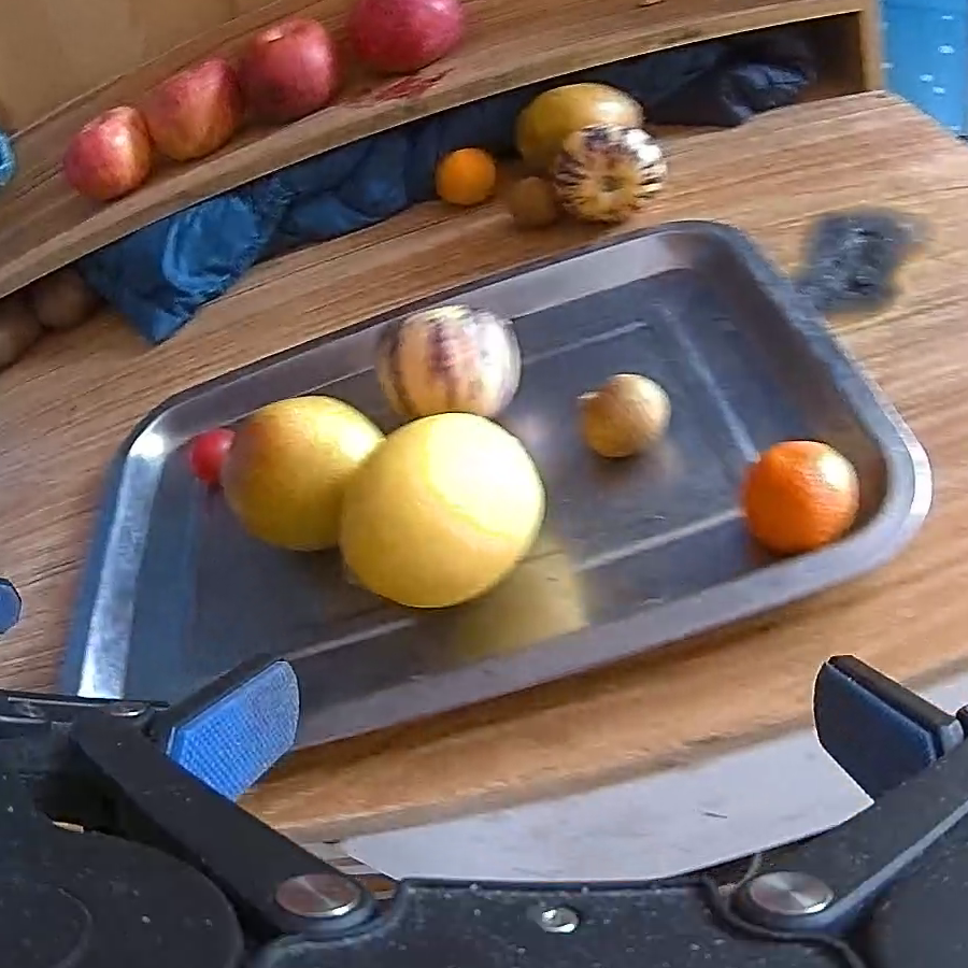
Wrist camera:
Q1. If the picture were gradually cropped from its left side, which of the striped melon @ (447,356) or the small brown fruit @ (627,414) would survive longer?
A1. The small brown fruit.

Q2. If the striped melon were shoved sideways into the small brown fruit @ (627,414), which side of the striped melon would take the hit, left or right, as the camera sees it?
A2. Right.

